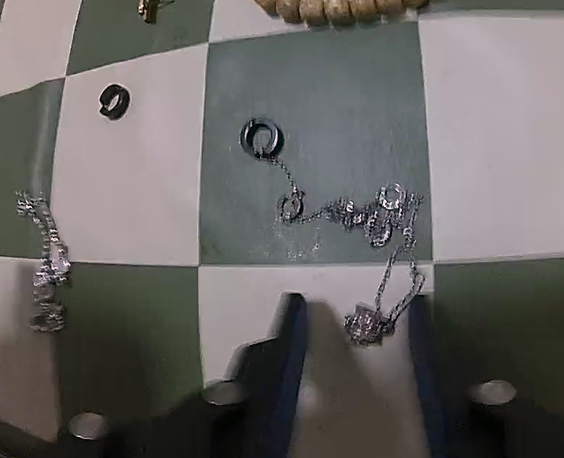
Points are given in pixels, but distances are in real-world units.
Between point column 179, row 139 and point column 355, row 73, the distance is 6.5 centimetres.
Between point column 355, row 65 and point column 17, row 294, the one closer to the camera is point column 355, row 65.
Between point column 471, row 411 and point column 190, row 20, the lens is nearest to point column 471, row 411.
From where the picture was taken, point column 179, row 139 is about 15.3 centimetres away.
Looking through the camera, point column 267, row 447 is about 6.8 centimetres away.
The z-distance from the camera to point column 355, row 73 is 13.5 centimetres.
